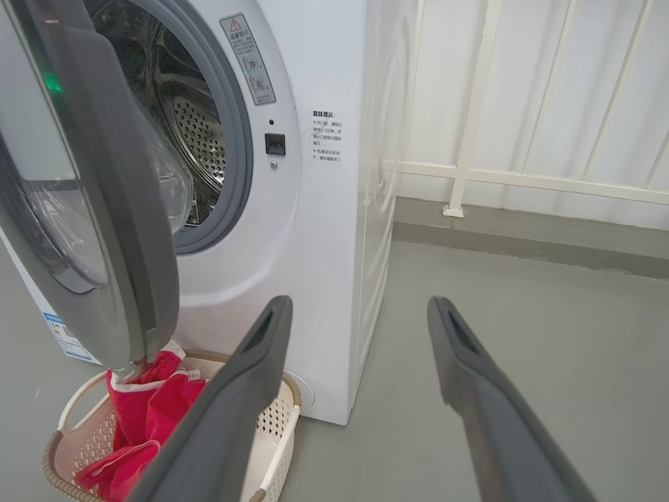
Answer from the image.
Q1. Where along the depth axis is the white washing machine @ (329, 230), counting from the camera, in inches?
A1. 14.7

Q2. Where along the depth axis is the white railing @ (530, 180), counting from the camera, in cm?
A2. 105.6

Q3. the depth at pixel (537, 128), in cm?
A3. 102.4

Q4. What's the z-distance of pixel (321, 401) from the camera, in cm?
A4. 51.9

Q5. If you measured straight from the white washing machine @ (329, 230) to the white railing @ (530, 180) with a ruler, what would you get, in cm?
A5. 94.5

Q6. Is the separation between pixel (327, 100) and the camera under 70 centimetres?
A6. yes

